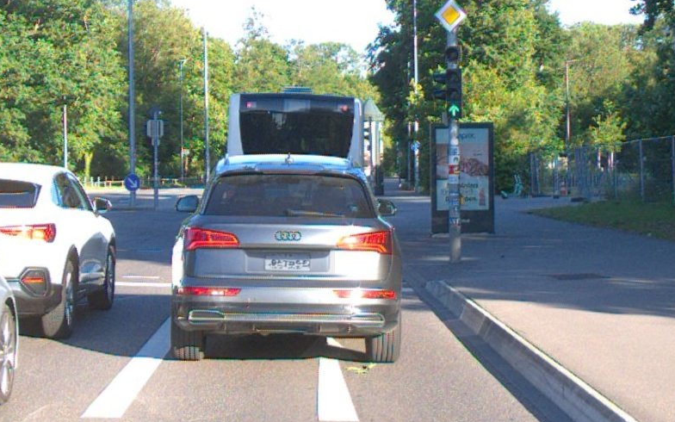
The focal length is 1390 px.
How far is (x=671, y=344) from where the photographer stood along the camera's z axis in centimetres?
1089

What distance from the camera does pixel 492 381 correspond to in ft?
34.2

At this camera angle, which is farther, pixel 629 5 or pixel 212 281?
pixel 629 5

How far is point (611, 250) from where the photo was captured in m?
23.8

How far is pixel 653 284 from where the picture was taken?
1623 centimetres

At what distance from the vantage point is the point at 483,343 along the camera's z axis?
12840mm

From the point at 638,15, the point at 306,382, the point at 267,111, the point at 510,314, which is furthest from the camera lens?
the point at 638,15

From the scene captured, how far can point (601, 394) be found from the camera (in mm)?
8747

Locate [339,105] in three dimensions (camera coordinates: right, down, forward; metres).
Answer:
(0.04, -1.82, 25.10)

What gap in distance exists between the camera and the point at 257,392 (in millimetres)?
9771

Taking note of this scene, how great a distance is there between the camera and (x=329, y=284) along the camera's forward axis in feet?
34.1

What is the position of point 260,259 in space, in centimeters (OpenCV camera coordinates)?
(-58, 35, 1043)

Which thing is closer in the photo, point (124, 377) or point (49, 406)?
point (49, 406)

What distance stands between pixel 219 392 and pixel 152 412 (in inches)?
44.8

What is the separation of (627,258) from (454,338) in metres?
8.90

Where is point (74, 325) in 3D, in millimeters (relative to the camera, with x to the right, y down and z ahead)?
(-2418, 1004, 12804)

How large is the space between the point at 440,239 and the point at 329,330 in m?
19.1

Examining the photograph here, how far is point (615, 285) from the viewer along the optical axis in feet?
53.8

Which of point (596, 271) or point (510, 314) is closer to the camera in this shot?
point (510, 314)

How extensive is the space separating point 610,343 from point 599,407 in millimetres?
2566

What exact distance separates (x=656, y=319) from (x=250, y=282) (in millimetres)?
4359

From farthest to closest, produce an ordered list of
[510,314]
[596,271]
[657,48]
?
[657,48] > [596,271] > [510,314]

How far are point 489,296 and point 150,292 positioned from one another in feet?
14.6
